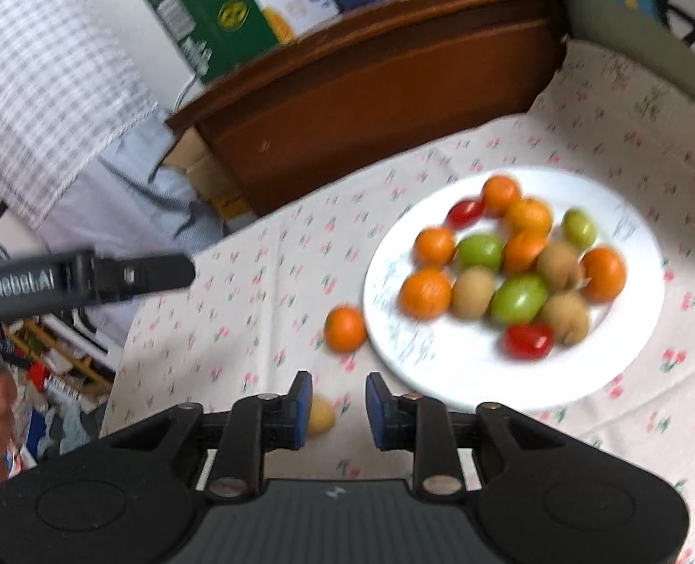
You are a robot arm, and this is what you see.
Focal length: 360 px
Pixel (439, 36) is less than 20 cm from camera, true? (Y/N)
N
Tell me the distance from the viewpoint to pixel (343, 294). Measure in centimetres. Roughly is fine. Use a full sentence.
The z-distance from the camera to pixel (343, 294) is 28 cm.
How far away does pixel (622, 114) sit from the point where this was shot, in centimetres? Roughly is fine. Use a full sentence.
In this image, the depth of pixel (622, 114) is roughly 22 cm.
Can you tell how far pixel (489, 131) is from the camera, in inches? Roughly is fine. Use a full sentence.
The distance between the lens and pixel (489, 131) is 13 in.
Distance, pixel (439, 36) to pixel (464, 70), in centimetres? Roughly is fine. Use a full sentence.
The estimated distance from pixel (464, 70) to pixel (439, 36) is 5 cm.
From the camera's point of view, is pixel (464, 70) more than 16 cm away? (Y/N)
Y
